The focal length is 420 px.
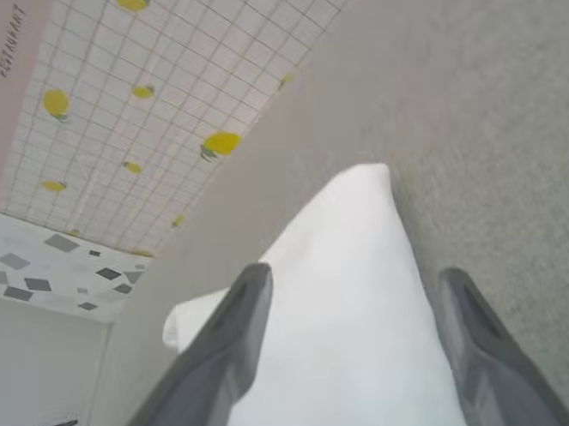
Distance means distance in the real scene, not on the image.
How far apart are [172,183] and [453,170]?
41.72 inches

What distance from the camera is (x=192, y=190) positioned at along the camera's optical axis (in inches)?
46.49

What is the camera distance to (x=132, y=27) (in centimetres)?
84.2

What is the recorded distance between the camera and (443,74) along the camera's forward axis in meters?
0.190

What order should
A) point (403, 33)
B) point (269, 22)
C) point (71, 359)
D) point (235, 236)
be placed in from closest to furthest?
point (403, 33)
point (235, 236)
point (269, 22)
point (71, 359)

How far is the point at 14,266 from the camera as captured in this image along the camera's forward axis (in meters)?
1.428

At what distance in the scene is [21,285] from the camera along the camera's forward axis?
1518mm

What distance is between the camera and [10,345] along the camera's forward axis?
1.873 metres

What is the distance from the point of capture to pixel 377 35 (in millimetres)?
259

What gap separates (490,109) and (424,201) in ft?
0.144

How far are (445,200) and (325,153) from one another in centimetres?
10.6

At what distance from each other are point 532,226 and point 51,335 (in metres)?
2.240

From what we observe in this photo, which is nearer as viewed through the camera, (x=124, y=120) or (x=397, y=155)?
(x=397, y=155)

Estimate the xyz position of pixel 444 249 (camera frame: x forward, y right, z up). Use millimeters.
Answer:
(153, 61, -14)

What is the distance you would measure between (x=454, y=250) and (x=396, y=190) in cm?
4.8

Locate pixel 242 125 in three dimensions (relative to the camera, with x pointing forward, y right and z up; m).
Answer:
(1.009, -0.095, 0.201)

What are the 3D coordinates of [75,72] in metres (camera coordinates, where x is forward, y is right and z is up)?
(0.916, -0.416, 0.282)

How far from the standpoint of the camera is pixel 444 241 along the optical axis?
0.156 m

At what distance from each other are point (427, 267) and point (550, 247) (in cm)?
4.8

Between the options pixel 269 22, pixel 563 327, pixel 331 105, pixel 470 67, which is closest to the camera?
pixel 563 327

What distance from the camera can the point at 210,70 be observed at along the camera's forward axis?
90.6 cm

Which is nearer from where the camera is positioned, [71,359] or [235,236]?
[235,236]

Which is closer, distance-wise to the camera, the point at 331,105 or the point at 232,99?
the point at 331,105
